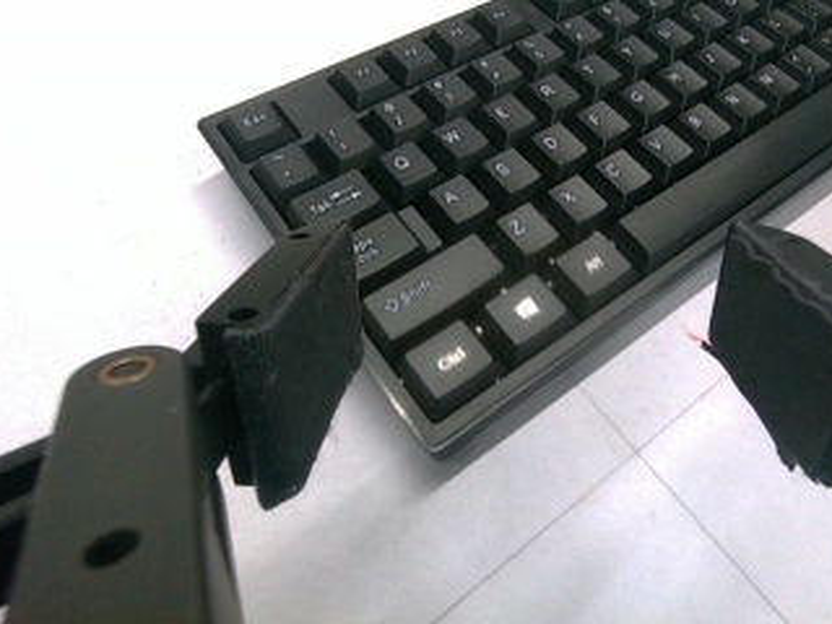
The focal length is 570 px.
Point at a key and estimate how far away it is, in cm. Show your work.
Pixel: (427, 295)
Edges: (414, 268), (447, 318)
Size in pixels = √((447 - 414)² + (318 - 268)²) = 60 px
Actual size ≈ 1.6 cm
Depth = focal length · actual size / size in pixels = 570 · 1.6 / 60 = 15.2 cm
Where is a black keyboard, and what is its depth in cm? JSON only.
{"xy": [542, 146], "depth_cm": 17.1}
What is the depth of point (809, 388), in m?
0.082
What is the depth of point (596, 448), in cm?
14.6
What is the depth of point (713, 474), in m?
0.144
